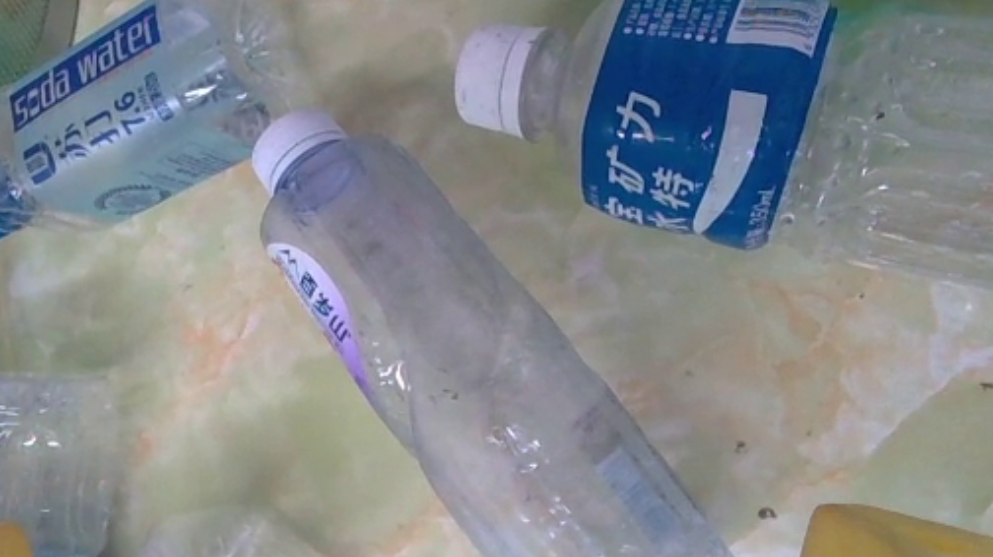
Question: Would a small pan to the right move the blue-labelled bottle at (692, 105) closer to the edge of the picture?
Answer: No.

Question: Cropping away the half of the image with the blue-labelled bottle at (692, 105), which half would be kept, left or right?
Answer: Left.

